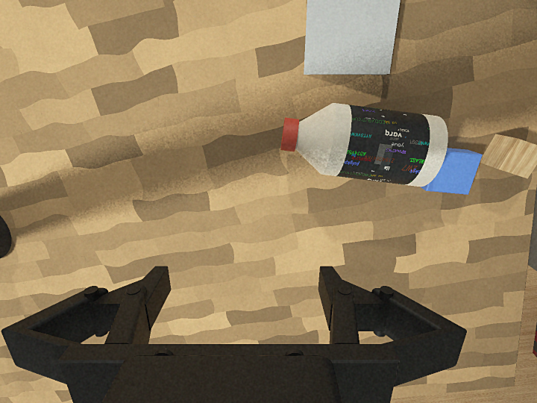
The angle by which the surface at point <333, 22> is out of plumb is 80°.
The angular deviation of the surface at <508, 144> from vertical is 0°.
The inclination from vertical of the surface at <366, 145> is 84°.
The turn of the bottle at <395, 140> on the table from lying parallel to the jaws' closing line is 7°.
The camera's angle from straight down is 21°.
